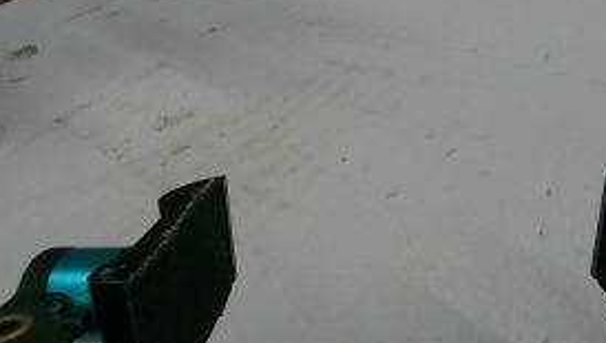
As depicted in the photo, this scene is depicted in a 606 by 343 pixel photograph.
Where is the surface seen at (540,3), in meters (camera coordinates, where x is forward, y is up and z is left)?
(0.275, 0.101, -0.143)

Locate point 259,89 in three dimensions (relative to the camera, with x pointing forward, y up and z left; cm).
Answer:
(26.8, 4.4, 2.2)

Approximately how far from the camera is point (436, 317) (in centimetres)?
13.6

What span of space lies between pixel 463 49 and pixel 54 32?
33.7 centimetres

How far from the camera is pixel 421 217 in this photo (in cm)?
16.7

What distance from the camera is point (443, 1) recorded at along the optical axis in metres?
0.31

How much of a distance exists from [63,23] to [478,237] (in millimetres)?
413

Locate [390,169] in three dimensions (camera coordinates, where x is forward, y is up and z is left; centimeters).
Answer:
(19.1, 0.1, -3.6)

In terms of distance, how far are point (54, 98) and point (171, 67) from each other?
74 mm

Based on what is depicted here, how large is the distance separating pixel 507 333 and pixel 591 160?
0.08 m

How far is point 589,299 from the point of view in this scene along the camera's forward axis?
128mm

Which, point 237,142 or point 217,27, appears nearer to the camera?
point 237,142

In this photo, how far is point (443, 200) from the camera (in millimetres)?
172

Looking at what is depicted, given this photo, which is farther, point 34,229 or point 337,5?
point 337,5

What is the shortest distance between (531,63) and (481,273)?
134 mm

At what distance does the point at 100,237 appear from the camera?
0.20m

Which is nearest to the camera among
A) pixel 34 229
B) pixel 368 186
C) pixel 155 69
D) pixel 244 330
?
pixel 244 330

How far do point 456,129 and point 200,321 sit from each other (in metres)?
0.15

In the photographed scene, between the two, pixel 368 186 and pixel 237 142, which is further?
pixel 237 142

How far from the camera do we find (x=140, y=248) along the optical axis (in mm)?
77

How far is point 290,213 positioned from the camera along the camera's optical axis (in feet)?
0.61

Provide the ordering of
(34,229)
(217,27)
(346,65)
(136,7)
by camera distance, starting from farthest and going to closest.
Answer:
(136,7), (217,27), (346,65), (34,229)

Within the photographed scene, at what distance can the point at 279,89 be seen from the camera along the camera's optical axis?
0.26 meters
